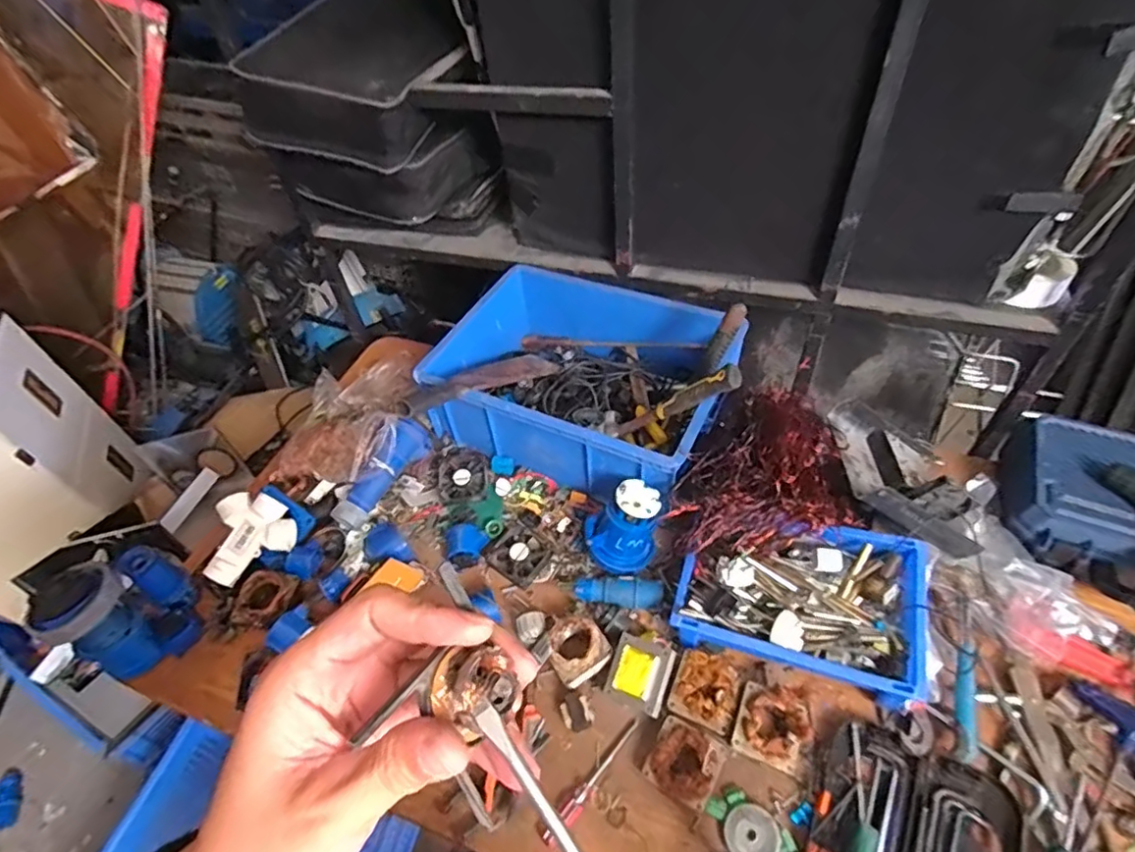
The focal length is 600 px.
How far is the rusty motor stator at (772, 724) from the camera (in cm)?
75.9
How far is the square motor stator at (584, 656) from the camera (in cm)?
83.5
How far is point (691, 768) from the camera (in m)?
0.72
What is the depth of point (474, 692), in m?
0.19
